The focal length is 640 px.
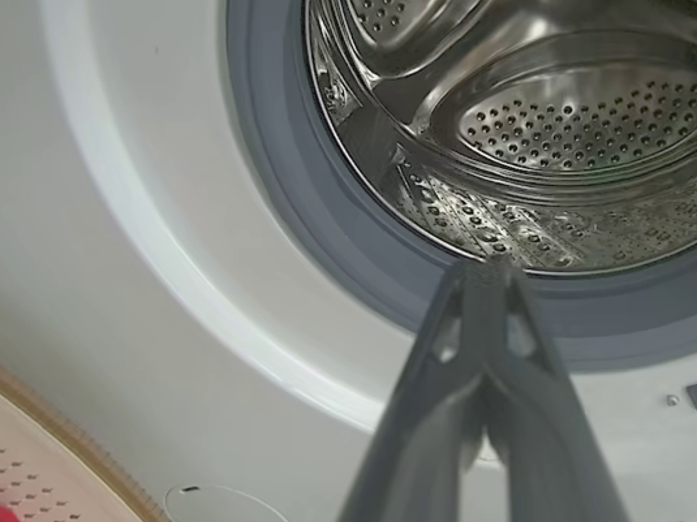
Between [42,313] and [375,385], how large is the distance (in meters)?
0.220

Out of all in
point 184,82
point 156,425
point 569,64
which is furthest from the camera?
point 569,64

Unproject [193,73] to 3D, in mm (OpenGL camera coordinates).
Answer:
(-78, 97, -355)

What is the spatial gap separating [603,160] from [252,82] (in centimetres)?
50.7

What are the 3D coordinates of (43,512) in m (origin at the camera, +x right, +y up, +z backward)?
(-0.190, -0.160, -0.464)

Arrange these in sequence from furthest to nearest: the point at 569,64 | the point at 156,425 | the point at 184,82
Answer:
the point at 569,64 → the point at 156,425 → the point at 184,82

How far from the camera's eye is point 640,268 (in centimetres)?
41.6

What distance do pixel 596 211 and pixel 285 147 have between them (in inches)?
18.14

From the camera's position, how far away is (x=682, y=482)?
39.7 cm

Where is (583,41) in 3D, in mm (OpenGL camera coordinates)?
(242, 232, -638)

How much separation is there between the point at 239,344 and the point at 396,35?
41.8 cm

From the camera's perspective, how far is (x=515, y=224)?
71.8cm

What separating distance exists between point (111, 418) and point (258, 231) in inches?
8.34

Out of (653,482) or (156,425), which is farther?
(156,425)

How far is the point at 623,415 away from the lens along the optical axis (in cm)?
40.2

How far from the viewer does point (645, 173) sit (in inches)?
27.88

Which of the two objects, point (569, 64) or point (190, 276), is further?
point (569, 64)

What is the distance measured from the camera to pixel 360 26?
0.712 m

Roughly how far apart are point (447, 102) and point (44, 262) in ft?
1.466

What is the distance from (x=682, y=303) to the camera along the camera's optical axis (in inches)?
14.22

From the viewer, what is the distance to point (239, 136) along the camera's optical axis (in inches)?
14.53

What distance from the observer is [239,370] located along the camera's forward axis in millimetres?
447
